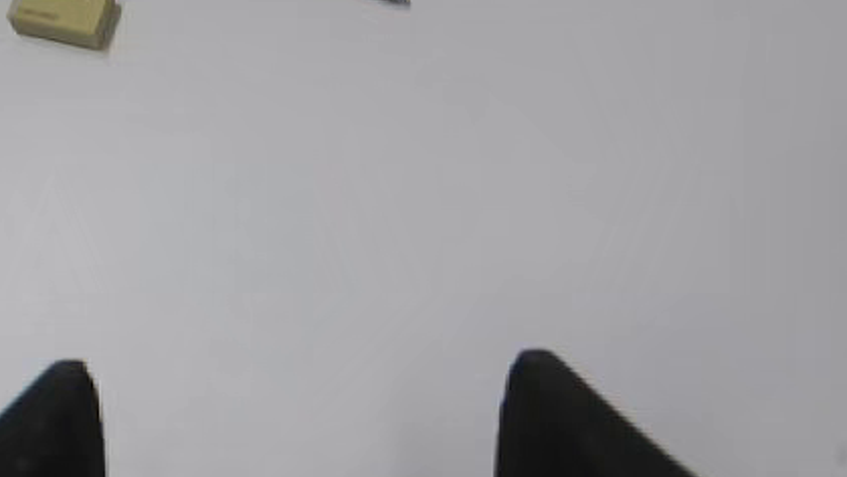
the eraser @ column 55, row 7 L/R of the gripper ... left
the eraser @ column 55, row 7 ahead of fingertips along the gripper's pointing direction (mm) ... 252
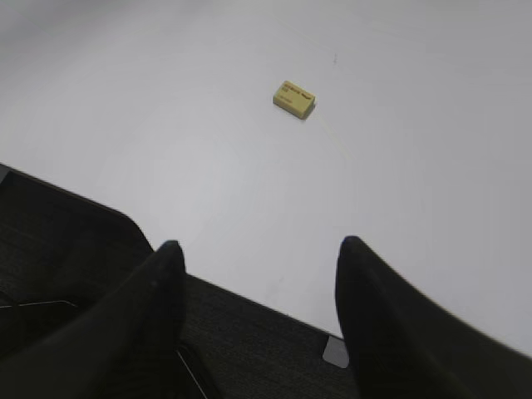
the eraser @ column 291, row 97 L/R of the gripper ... right
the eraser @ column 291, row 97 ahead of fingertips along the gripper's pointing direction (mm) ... 258
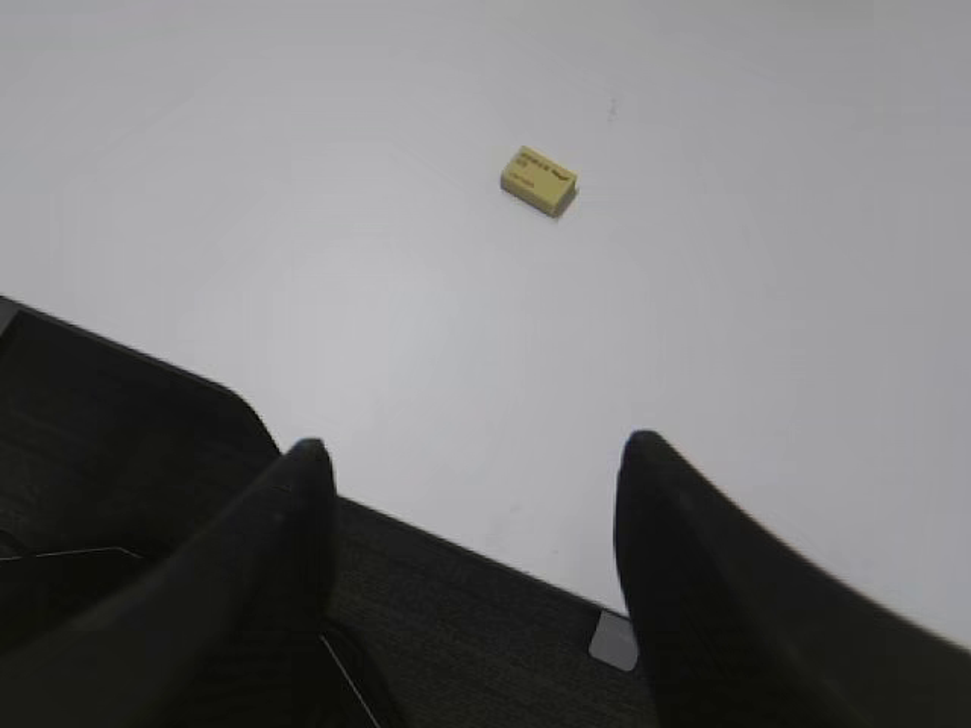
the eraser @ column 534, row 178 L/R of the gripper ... right
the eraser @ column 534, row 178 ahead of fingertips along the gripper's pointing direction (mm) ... 259
